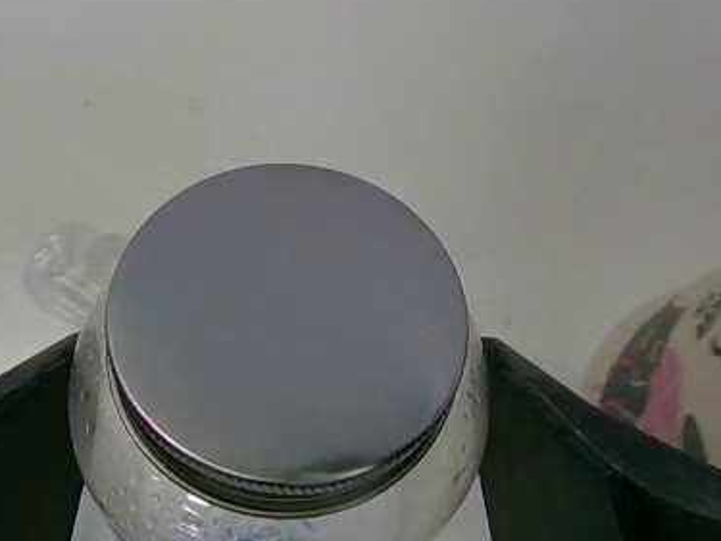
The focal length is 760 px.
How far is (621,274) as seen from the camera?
52.8 cm

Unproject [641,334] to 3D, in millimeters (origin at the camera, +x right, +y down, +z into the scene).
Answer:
(163, 37, 449)

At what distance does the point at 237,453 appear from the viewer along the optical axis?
96 mm

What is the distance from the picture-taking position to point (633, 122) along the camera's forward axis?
54.9cm

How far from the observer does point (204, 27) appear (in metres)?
0.563

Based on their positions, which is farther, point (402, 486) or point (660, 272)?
point (660, 272)

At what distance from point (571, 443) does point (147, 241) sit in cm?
6.5

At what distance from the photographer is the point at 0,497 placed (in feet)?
0.324

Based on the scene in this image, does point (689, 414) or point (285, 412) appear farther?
point (689, 414)

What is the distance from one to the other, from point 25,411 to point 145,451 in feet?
0.062

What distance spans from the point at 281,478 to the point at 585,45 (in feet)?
1.745

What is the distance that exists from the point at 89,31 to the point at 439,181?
0.953 feet

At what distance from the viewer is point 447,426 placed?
0.394ft

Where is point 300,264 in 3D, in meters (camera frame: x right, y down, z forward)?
(-0.009, -0.001, 0.113)

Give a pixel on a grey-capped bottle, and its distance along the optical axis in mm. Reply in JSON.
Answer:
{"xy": [287, 332], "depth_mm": 106}

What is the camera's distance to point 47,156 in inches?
21.43

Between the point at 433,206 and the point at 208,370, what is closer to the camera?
the point at 208,370

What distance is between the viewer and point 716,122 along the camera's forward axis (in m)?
0.549
